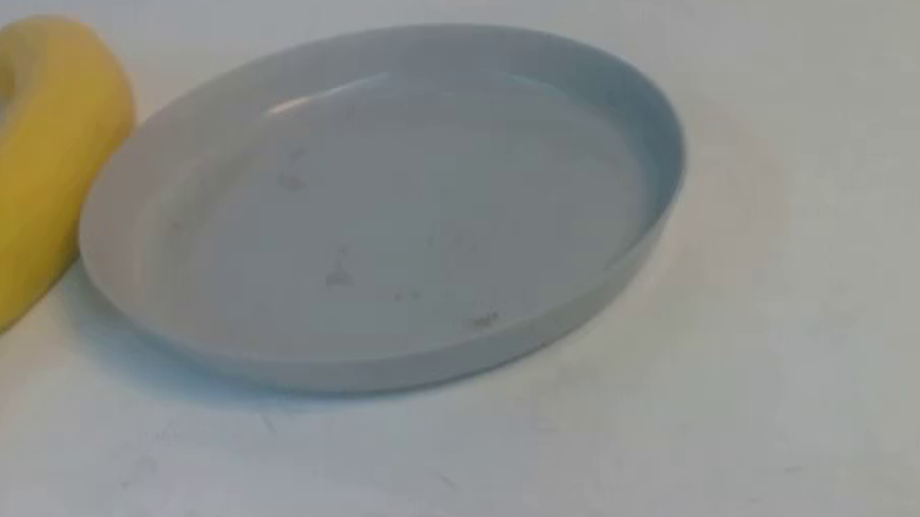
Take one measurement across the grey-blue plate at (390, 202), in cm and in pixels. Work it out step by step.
Actual span ≈ 18.9 cm
Edge pixels: (80, 254), (682, 168)
Span in the image = sqrt((682 - 80)^2 + (254 - 168)^2) = 608 px
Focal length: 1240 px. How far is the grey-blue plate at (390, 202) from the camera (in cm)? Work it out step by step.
Depth = focal length * actual span / span in the image = 1240 * 18.9 / 608 = 38.5 cm
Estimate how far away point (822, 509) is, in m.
0.305
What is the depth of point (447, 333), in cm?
36.3
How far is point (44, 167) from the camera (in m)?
0.403
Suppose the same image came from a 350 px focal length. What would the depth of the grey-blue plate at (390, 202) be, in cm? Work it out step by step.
Depth = focal length * actual span / span in the image = 350 * 18.9 / 608 = 10.9 cm
